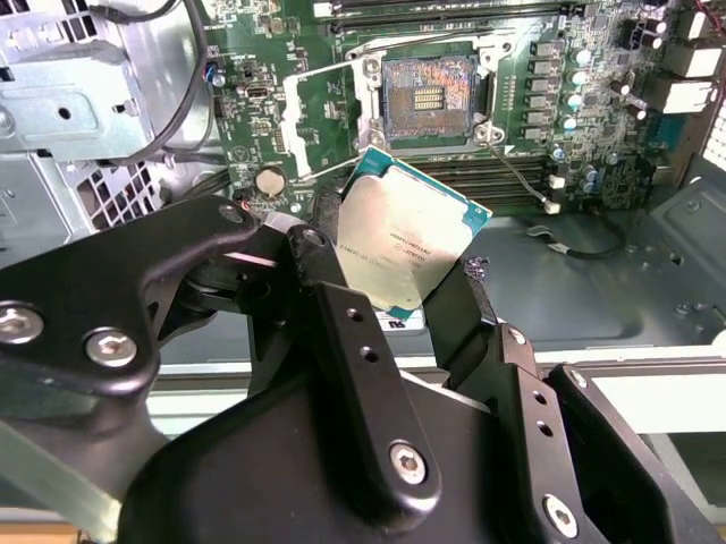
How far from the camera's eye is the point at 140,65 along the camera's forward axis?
11.64 inches

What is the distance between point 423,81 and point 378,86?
0.029 metres

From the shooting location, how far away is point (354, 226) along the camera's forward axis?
0.467 ft

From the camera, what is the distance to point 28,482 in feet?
0.187

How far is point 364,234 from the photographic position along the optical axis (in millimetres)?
143

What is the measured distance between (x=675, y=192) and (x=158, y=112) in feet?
1.161

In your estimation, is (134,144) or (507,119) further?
(507,119)

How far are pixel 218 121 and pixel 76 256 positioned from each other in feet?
0.835

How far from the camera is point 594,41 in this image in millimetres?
269

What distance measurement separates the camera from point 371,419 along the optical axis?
6.7cm

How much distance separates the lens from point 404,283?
0.491ft

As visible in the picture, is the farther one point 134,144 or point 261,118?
point 261,118

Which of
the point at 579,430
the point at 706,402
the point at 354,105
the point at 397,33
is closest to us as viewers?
the point at 579,430

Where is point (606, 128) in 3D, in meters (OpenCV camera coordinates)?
(0.164, -0.095, 0.298)

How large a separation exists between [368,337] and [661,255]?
26.1 centimetres

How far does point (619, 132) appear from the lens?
30.1 cm

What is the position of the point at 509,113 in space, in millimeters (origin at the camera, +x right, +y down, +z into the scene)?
(98, -103, 295)

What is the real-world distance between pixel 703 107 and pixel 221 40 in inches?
11.47

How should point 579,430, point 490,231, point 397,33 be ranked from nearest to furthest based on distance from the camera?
point 579,430 → point 397,33 → point 490,231

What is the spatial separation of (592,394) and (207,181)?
308 millimetres

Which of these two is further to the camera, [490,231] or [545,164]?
[490,231]

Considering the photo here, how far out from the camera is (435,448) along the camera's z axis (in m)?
0.075

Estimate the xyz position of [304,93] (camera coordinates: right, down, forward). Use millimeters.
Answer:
(-37, -115, 292)
